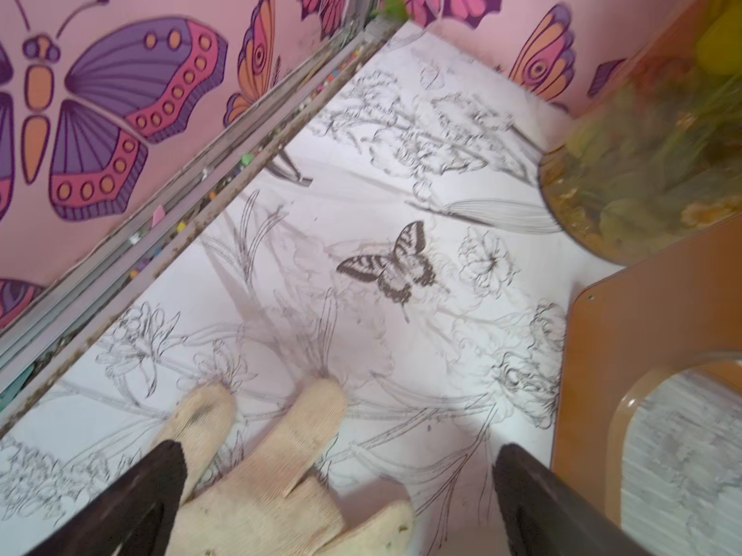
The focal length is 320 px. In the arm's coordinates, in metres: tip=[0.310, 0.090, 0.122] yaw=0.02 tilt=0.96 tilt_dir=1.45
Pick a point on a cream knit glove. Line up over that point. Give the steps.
Cream knit glove: at (265, 493)
Going straight down, the gripper lands at: (307, 457)
Error right in the image: about -0.022 m
Error up in the image: about -0.017 m
Image right, in the arm's axes = (cos(yaw), sin(yaw)) = (cos(0.02), sin(0.02)) = (1.000, 0.020)
Image up, in the arm's axes = (-sin(yaw), cos(yaw)) = (-0.020, 1.000)
Move = error right * image right + error up * image up = -0.022 * (1.000, 0.020) + (-0.017) * (-0.020, 1.000) = (-0.022, -0.017) m
Goal = tip + move = (0.310, 0.090) + (-0.022, -0.017) = (0.288, 0.073) m
Length of the move = sqrt((-0.022)^2 + (-0.017)^2) = 0.028 m
Lined up to begin with (within 0.02 m)? 0.028 >= 0.02, so no
